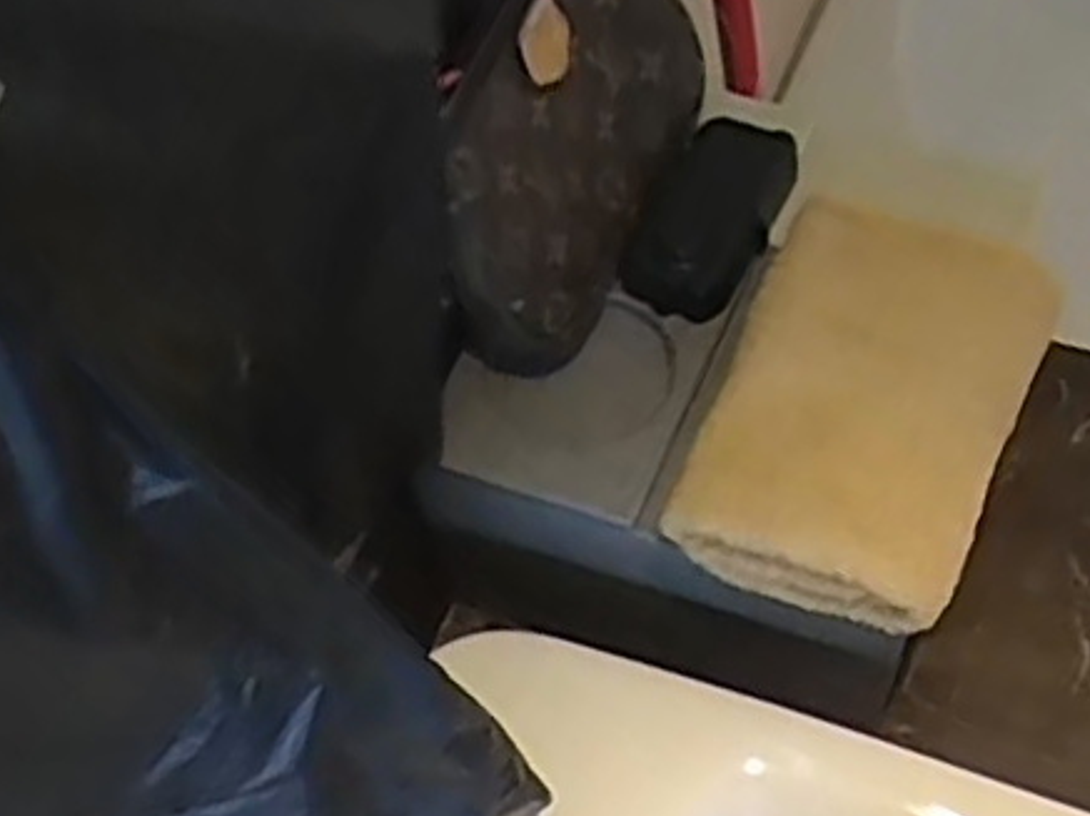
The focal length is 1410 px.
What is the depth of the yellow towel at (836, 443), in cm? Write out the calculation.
Opposite edges: (934, 225), (788, 602)
Physical span ≈ 16.9 cm
Span in the image = sqrt((934 - 788)^2 + (602 - 225)^2) = 404 px
Distance from the camera = focal length * physical span / span in the image = 1410 * 16.9 / 404 = 59.0 cm
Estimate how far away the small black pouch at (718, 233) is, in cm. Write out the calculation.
Opposite edges: (755, 125), (660, 315)
Physical span ≈ 10.1 cm
Span in the image = sqrt((755 - 660)^2 + (315 - 125)^2) = 212 px
Distance from the camera = focal length * physical span / span in the image = 1410 * 10.1 / 212 = 67.2 cm
